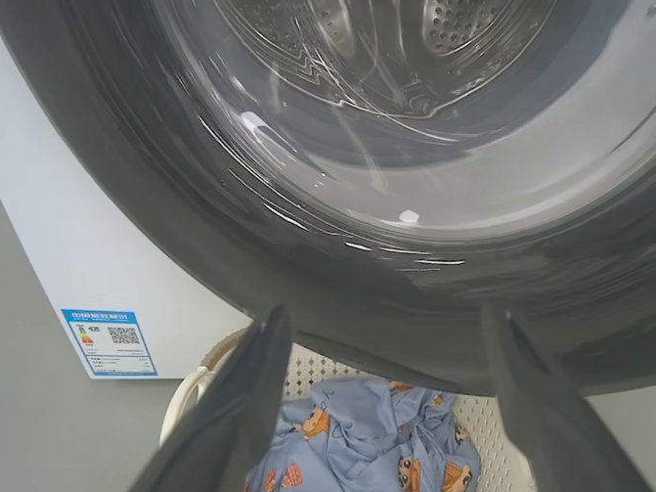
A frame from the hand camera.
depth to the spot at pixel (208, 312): 18.5 inches
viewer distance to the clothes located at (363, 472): 16.3 inches
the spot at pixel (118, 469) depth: 19.5 inches
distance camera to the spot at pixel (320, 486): 16.0 inches
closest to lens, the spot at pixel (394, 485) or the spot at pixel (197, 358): the spot at pixel (394, 485)
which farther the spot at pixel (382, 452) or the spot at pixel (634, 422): the spot at pixel (634, 422)
